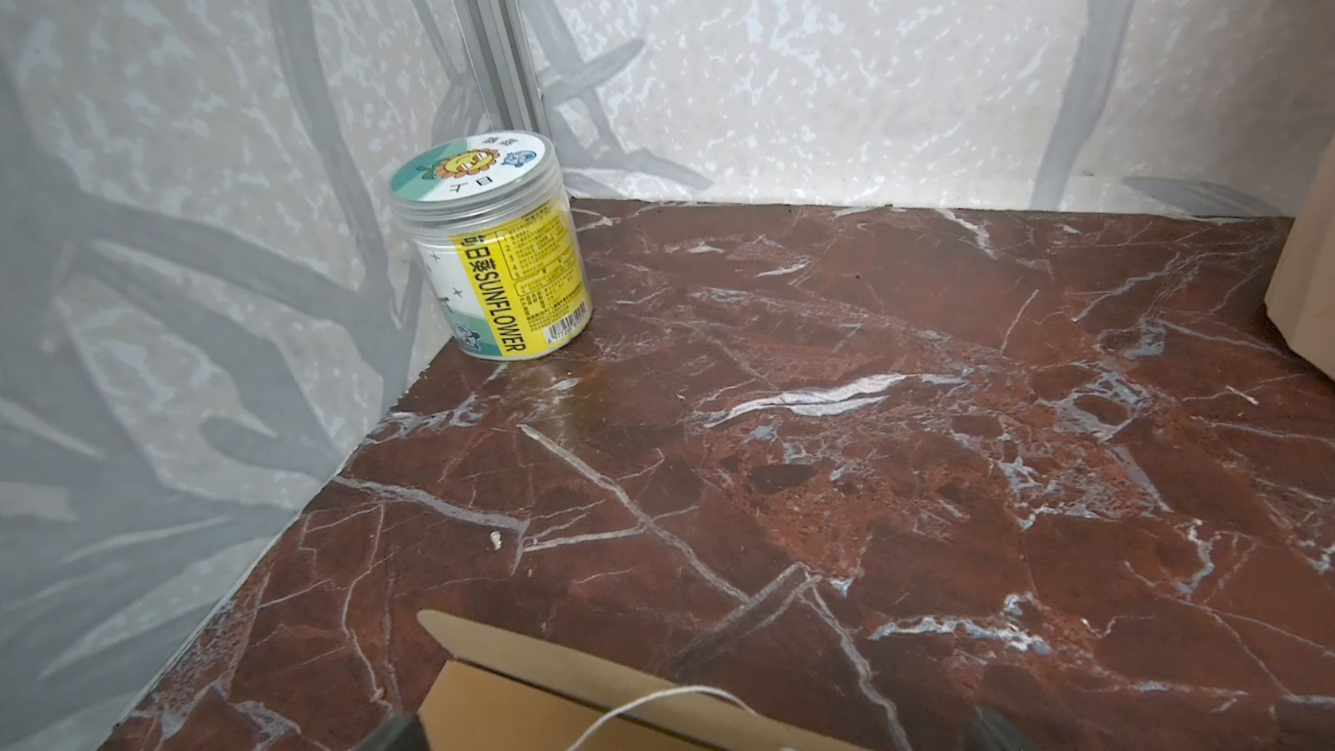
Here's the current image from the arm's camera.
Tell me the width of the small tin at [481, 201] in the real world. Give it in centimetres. Around 7.5 centimetres across.
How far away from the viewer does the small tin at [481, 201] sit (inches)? It's about 9.4 inches away.
